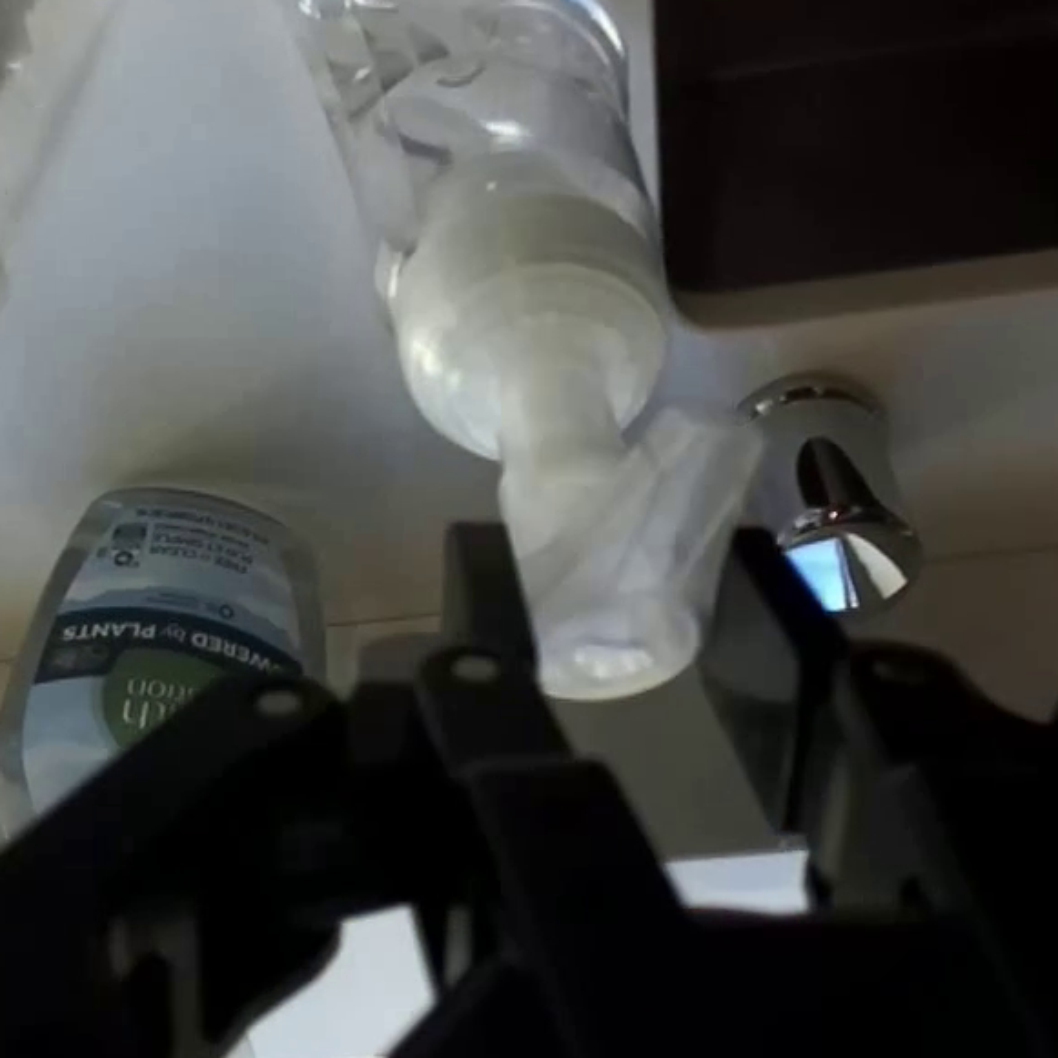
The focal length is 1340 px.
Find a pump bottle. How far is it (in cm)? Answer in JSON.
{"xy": [465, 90], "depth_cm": 24.0}
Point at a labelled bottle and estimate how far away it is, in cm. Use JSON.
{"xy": [164, 643], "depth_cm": 36.1}
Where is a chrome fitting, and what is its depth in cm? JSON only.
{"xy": [834, 496], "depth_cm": 35.3}
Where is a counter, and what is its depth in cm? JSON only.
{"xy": [137, 254], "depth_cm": 36.1}
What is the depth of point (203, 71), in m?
0.328
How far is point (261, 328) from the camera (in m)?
0.375
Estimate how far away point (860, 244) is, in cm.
39.9
